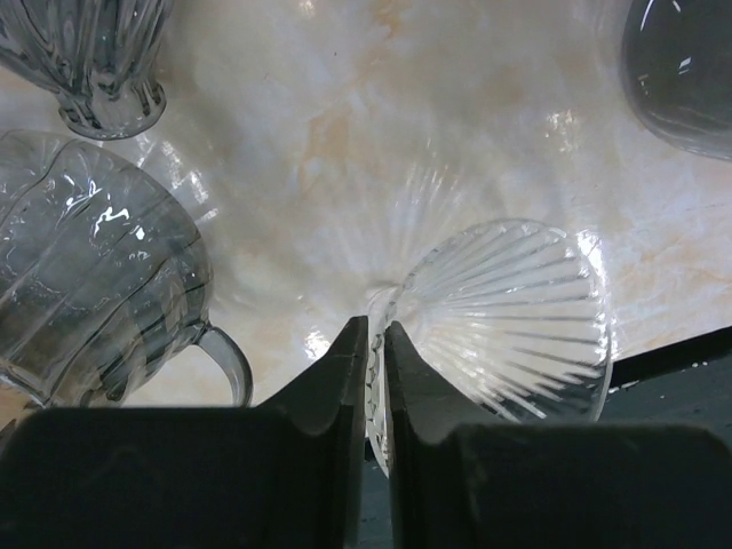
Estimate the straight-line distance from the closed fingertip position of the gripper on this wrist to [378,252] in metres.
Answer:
0.059

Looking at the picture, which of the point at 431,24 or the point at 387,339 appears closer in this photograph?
the point at 387,339

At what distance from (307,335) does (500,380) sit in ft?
0.318

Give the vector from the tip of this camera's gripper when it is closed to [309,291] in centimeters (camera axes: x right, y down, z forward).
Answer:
(-3.0, -1.2, 6.2)

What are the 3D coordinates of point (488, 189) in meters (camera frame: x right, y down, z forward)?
(0.048, -0.036, 0.185)

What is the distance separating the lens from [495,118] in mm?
168

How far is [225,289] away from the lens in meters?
0.209

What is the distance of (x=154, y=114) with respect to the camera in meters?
0.149

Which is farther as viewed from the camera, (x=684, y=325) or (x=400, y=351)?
(x=684, y=325)

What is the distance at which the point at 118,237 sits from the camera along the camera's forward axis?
14.6 centimetres

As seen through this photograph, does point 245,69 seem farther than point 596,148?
No

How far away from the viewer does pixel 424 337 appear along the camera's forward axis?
0.195 meters

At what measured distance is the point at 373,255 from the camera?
7.94 inches

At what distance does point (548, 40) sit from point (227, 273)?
15.9 centimetres

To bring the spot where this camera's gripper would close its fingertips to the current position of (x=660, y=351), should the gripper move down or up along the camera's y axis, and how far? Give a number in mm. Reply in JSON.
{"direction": "down", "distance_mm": 24}

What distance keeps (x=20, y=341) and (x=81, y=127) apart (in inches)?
2.77

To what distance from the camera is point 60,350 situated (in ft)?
0.396

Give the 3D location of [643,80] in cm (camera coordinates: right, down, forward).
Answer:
(9.9, -7.1, 16.1)

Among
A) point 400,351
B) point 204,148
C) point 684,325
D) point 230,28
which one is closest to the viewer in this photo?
point 400,351

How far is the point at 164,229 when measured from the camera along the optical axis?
0.525 feet

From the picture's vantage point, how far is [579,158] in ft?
0.586

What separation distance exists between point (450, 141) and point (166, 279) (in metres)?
0.117

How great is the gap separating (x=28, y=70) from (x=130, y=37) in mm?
26

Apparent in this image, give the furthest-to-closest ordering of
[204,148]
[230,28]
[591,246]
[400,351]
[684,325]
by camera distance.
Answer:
1. [684,325]
2. [591,246]
3. [204,148]
4. [230,28]
5. [400,351]

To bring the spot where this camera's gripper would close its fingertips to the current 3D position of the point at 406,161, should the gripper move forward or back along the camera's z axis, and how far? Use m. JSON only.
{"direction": "forward", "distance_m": 0.028}

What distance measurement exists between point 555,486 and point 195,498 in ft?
0.081

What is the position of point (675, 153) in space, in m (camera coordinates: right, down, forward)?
(0.123, -0.049, 0.179)
